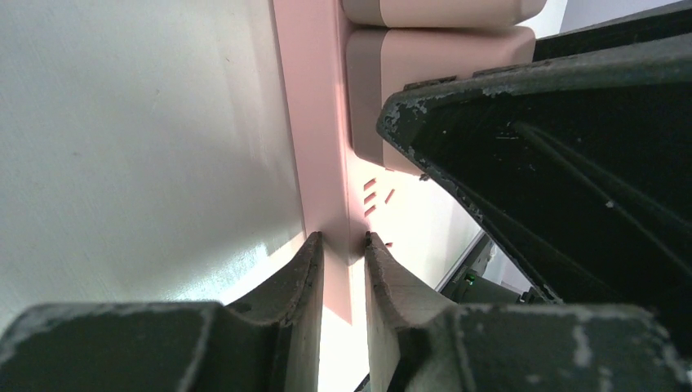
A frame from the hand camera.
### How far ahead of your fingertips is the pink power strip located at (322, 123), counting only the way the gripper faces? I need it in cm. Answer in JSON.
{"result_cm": 1.2}

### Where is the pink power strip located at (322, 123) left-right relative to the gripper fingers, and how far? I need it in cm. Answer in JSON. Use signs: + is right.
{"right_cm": -0.7}

